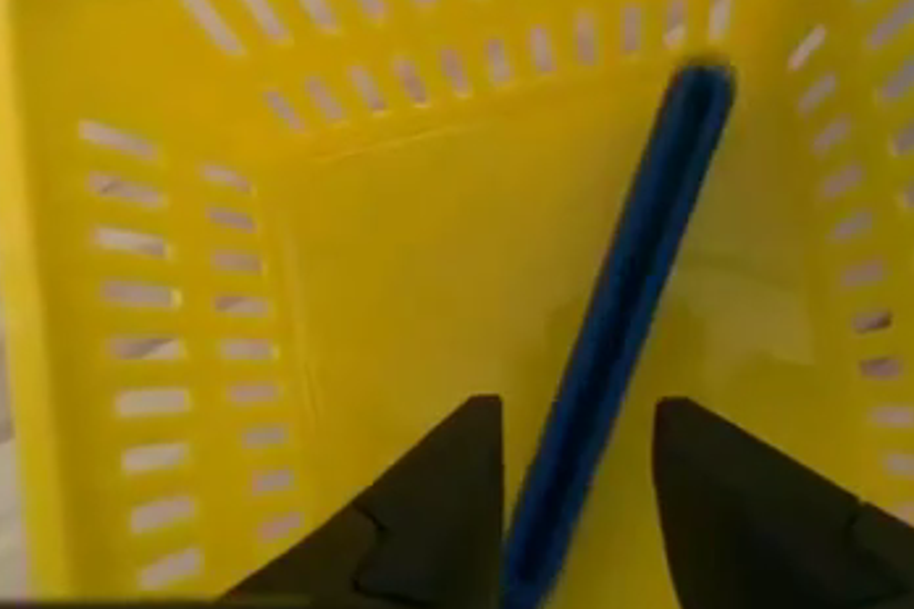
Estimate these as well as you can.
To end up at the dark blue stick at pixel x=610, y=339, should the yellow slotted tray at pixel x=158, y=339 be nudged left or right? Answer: right
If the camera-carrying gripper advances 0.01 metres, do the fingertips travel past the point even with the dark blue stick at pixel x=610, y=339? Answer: Nope
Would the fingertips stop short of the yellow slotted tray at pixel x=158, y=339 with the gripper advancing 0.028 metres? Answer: Nope
